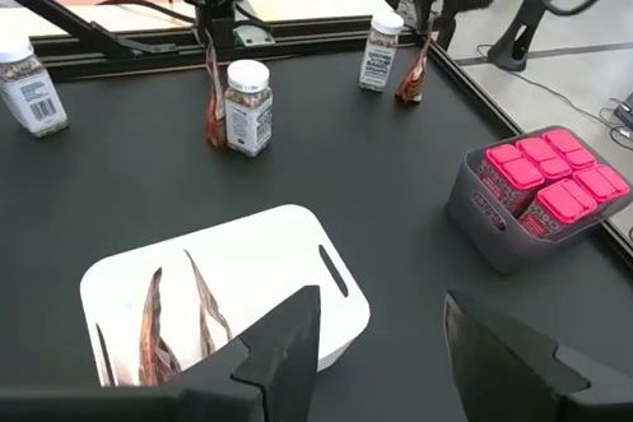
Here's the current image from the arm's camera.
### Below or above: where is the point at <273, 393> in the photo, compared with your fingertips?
below

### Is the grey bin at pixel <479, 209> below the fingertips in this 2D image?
no

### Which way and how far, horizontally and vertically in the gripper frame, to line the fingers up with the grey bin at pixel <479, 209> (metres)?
0.139 m right, 0.086 m down

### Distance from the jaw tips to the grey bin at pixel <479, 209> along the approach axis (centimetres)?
~35.1 cm

